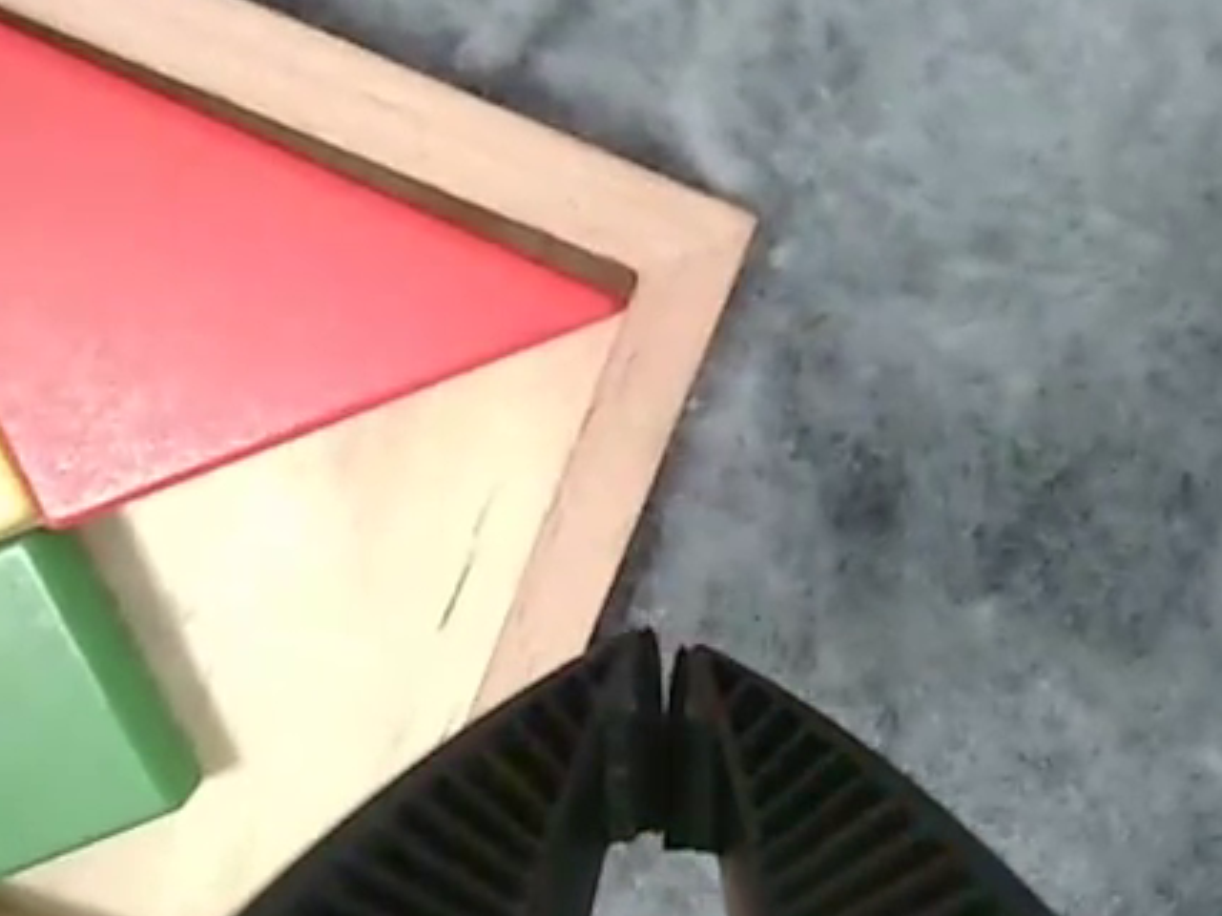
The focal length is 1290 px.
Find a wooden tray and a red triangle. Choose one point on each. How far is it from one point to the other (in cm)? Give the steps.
Wooden tray: at (350, 588), depth ≈ 15.6 cm
Red triangle: at (167, 293), depth ≈ 14.2 cm
Offset in the image plane ≈ 3.7 cm
Depth offset = 15.6 − 14.2 = 1.4 cm
Straight-line distance = √(offset in the image plane² + depth offset²) = √(3.7² + 1.4²) = 4.0 cm
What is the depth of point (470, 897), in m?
0.092
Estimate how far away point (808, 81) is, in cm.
15.0
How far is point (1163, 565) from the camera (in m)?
0.162
